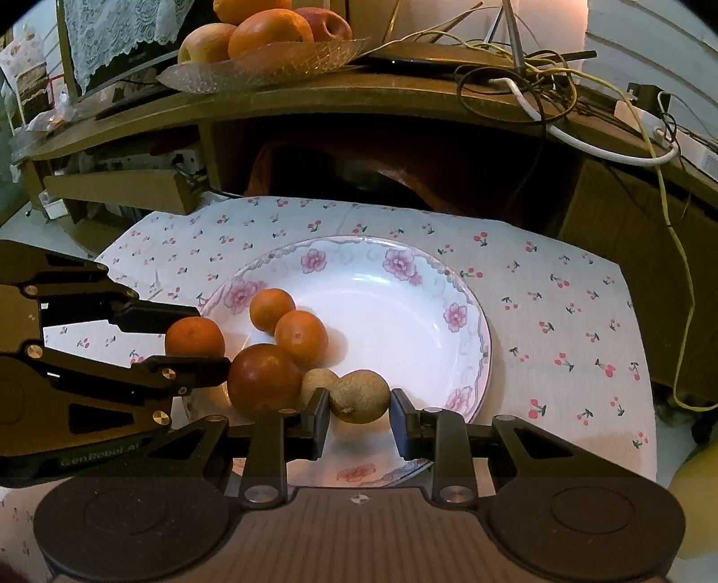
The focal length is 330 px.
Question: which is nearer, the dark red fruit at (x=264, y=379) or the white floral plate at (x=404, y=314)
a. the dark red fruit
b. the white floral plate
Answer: a

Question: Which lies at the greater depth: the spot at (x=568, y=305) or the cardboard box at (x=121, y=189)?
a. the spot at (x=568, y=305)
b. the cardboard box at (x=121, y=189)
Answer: b

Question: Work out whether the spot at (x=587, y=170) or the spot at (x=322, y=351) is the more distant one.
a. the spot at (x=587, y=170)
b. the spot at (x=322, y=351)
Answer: a

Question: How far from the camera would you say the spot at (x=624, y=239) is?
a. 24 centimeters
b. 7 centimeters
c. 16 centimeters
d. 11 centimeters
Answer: a

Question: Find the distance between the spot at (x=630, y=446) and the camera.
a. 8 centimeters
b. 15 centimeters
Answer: b

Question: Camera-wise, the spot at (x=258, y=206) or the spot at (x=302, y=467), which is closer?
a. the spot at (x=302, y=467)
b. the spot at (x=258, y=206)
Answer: a

